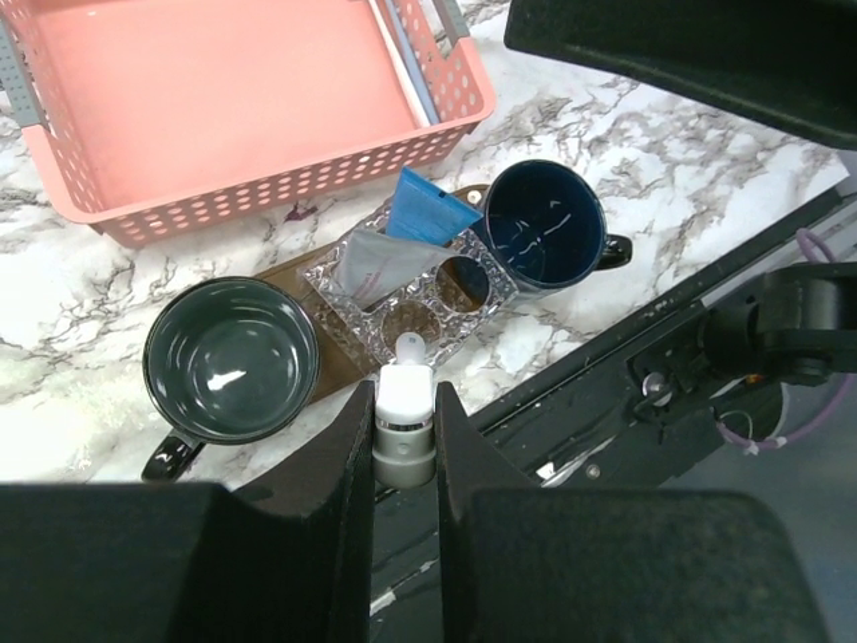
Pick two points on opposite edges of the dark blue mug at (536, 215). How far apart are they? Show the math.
Physical span: about 8.8 cm
Edges: (504, 172), (583, 277)
Span in the image = sqrt((583 - 504)^2 + (277 - 172)^2) = 131 px
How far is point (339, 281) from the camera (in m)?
0.296
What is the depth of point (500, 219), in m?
0.417
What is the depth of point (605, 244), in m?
0.358
